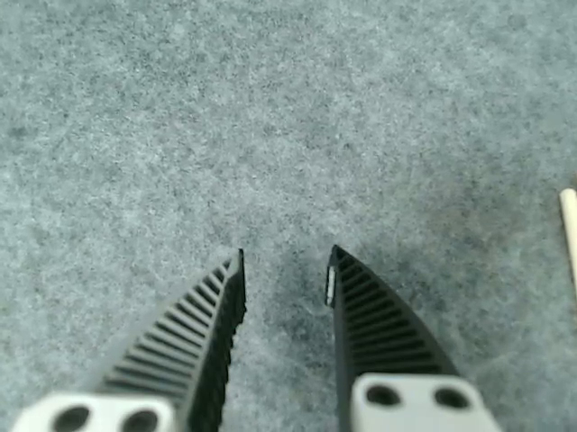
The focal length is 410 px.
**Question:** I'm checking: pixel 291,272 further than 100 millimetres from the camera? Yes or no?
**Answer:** Yes.

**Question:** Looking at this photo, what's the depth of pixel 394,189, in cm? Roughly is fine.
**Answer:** 17 centimetres.

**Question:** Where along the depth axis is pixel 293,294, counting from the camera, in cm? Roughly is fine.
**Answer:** 16 centimetres.

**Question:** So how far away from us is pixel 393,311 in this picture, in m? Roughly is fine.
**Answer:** 0.10 metres.

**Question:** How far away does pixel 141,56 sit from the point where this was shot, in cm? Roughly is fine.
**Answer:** 17 centimetres.

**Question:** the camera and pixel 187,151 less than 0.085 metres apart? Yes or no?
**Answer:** No.

